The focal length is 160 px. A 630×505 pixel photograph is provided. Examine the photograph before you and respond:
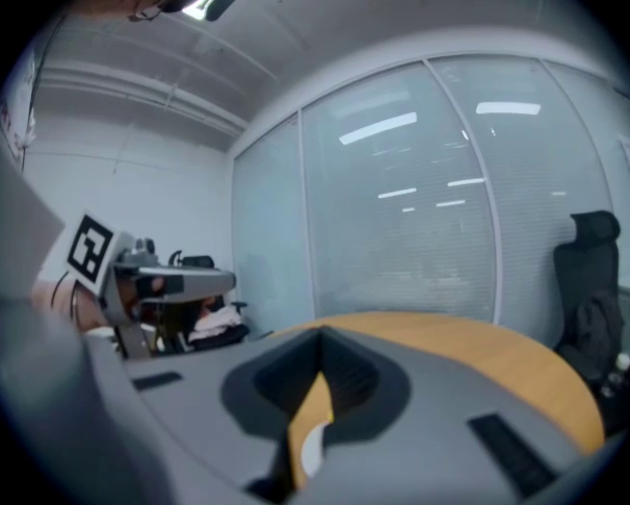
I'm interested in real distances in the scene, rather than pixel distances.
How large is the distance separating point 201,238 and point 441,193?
7.026ft

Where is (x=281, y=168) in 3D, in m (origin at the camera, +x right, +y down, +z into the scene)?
(-0.291, -0.720, 1.230)

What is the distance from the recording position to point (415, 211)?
697 mm

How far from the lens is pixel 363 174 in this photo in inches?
33.35

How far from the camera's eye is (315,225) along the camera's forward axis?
3.449 feet

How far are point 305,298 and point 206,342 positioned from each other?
0.914m

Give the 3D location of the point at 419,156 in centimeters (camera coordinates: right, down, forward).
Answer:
(55.2, -51.0, 65.8)

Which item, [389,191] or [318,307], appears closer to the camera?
[389,191]

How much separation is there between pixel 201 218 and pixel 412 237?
6.705 ft

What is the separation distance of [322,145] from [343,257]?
81.6 cm

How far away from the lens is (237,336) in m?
1.191

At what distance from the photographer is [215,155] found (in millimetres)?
1748

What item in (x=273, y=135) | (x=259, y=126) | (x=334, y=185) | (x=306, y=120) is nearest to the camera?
(x=334, y=185)

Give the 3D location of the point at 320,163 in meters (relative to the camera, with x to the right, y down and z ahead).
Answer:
(0.038, -0.623, 1.014)

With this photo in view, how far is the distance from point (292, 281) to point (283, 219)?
1.640ft

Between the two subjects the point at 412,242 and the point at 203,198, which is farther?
the point at 203,198

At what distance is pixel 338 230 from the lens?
3.136 ft

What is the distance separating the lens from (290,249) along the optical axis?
1.189 metres

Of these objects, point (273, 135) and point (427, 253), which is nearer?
point (427, 253)

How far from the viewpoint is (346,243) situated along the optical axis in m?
0.925

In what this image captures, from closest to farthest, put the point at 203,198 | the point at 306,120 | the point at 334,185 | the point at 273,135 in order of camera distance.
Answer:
1. the point at 334,185
2. the point at 306,120
3. the point at 273,135
4. the point at 203,198

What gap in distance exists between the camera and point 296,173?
1.135 m

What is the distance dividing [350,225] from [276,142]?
1.111m
